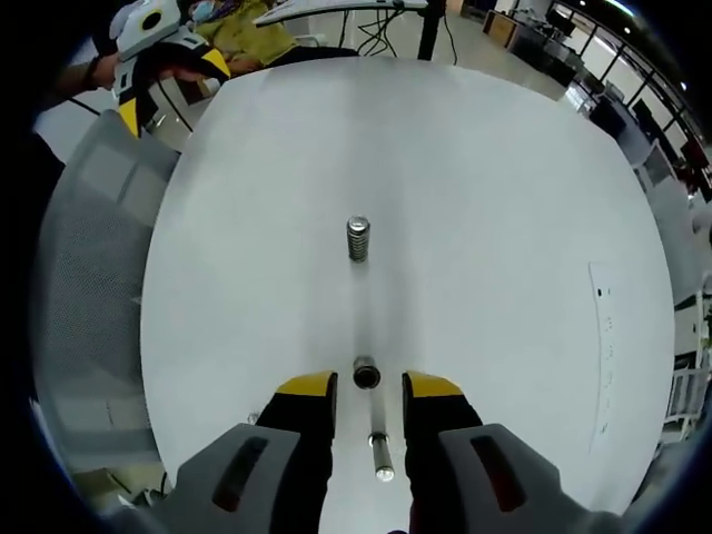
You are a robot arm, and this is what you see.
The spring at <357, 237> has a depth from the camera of 15.6cm.
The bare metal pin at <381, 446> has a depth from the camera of 14.1cm.
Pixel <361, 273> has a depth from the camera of 19.9cm.
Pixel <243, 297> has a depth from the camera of 18.9cm.
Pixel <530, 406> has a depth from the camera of 16.6cm.
